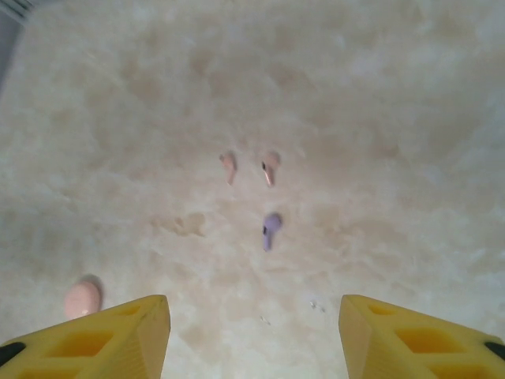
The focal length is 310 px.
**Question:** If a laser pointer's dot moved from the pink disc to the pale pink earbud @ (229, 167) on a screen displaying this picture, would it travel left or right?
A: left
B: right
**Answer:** B

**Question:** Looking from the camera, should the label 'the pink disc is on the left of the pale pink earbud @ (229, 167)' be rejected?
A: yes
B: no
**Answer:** B

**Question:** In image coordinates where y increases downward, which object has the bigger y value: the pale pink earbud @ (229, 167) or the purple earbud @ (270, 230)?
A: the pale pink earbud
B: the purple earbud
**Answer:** B

